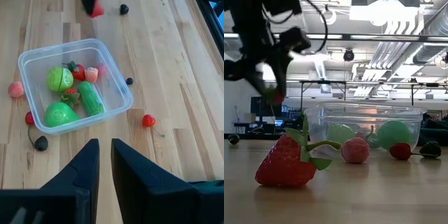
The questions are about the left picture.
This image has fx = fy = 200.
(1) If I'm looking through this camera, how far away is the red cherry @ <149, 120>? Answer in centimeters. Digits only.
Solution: 40.3
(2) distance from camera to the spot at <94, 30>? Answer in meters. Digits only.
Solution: 0.505
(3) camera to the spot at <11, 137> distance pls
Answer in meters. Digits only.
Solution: 0.343
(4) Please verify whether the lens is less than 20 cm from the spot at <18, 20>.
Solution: No
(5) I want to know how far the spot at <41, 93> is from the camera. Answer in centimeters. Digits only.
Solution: 39.3
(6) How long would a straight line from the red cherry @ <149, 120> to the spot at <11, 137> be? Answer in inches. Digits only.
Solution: 10.2
